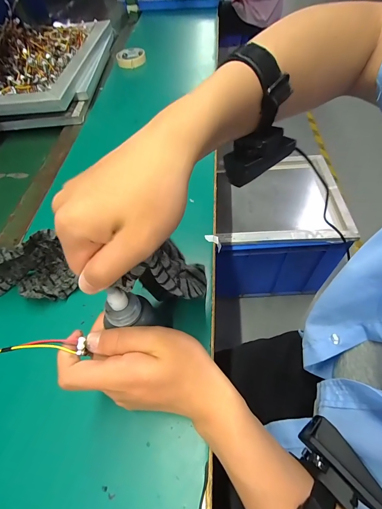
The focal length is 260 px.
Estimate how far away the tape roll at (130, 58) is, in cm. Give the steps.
Edges: (116, 58), (145, 58)
Real span ≈ 8.9 cm
Span in the image = 145 - 116 = 29 px
Depth = focal length · real span / span in the image = 260 · 8.9 / 29 = 79.8 cm
